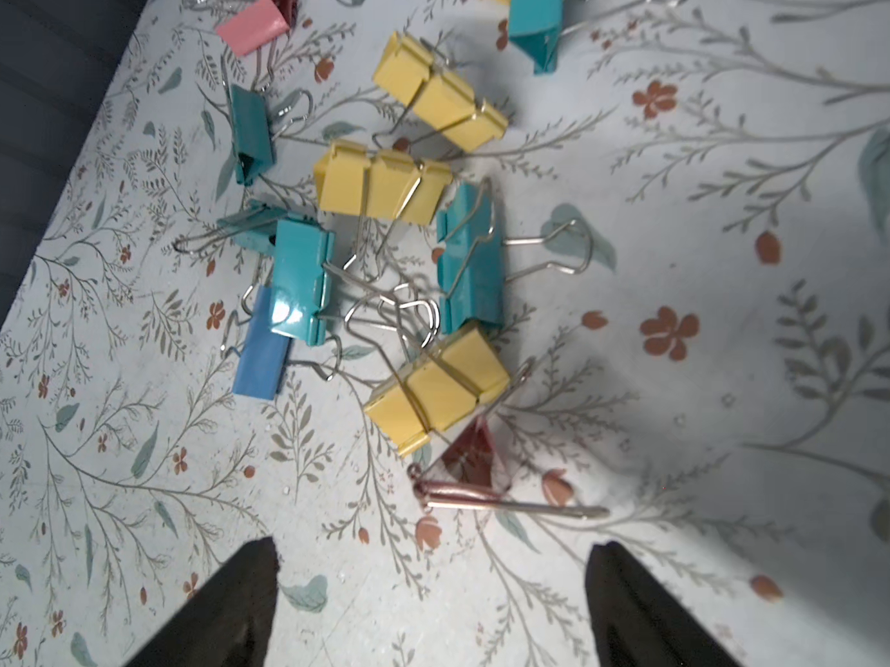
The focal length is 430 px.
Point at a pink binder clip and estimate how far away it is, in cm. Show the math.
Pixel: (268, 20)
Endpoints: (225, 41), (297, 2)
Apparent span = √((297 - 225)² + (41 - 2)²) = 82 px
Real span ≈ 5.3 cm
Distance from the camera = focal length × real span / apparent span = 430 × 5.3 / 82 = 27.8 cm
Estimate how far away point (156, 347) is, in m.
0.28
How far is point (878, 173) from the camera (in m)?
0.12
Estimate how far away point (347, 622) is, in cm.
17.4
